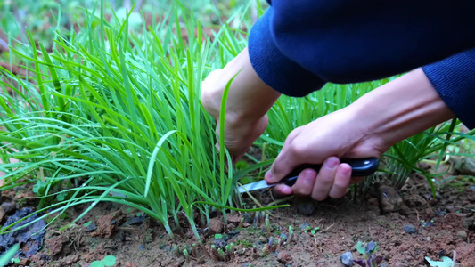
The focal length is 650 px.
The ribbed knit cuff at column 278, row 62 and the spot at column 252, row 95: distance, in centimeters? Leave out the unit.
8.0
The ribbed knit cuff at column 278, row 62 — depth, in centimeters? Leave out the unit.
72.8
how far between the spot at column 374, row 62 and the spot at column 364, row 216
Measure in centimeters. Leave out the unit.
33.9
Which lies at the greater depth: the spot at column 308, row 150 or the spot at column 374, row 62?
spot at column 308, row 150
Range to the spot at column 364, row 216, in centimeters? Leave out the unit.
90.1
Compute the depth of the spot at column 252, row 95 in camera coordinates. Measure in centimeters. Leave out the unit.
79.6
